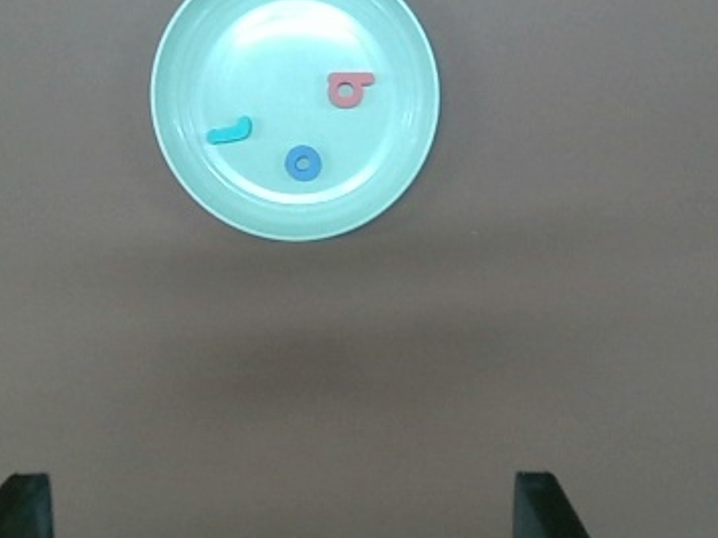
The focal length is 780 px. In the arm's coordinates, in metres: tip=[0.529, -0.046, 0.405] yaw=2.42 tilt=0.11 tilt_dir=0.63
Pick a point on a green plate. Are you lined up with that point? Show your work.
Green plate: at (269, 35)
Going straight down, the gripper lands at: (333, 172)
Error right in the picture ≈ -0.043 m
Error up in the picture ≈ 0.098 m
Picture right, in the arm's axes = (cos(yaw), sin(yaw)) = (cos(2.42), sin(2.42)) = (-0.751, 0.661)
Picture up, in the arm's axes = (-sin(yaw), cos(yaw)) = (-0.661, -0.751)
Move = error right × picture right + error up × picture up = -0.043 × (-0.751, 0.661) + 0.098 × (-0.661, -0.751) = (-0.032, -0.102) m
Goal = tip + move = (0.529, -0.046) + (-0.032, -0.102) = (0.497, -0.148) m
Distance to move = √((-0.032)² + (-0.102)²) = 0.107 m
Lined up (within 0.02 m)? 0.107 ≥ 0.02, so no
